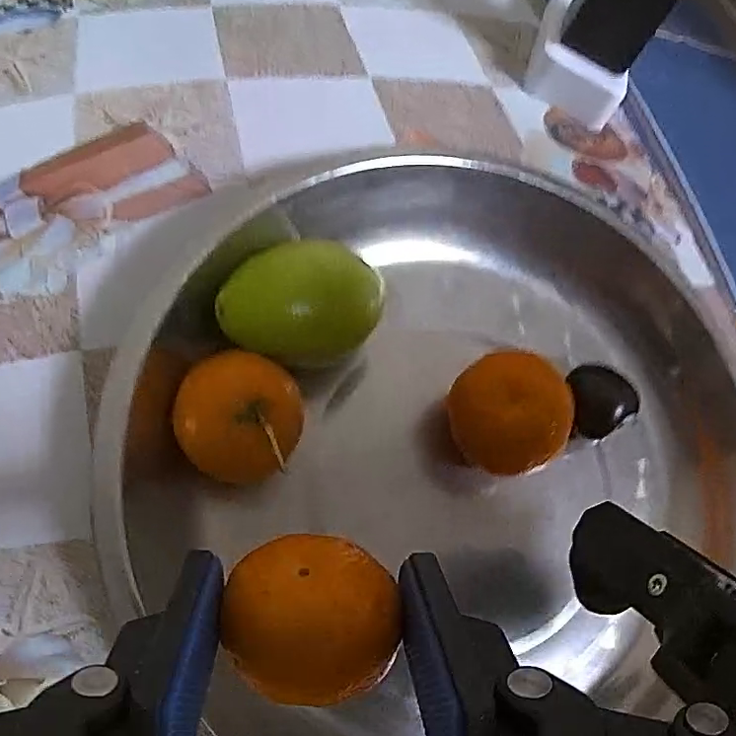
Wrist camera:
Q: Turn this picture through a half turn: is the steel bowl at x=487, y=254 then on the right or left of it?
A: left
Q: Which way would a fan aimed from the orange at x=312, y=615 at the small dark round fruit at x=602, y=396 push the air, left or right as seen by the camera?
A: right
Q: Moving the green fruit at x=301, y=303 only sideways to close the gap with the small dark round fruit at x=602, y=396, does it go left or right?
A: right
